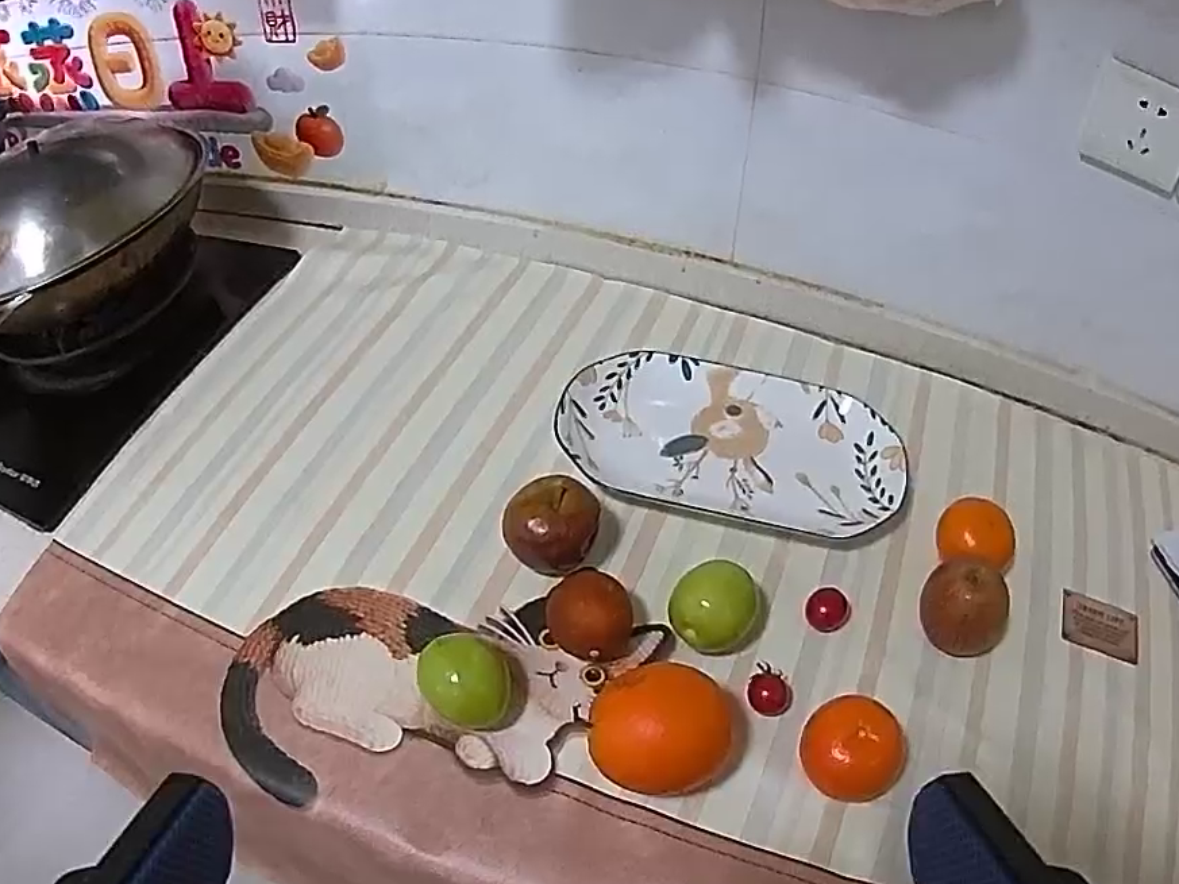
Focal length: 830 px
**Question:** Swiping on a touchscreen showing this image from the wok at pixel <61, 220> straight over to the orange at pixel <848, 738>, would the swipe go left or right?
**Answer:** right

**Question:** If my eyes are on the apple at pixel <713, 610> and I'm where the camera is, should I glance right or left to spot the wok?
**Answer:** left

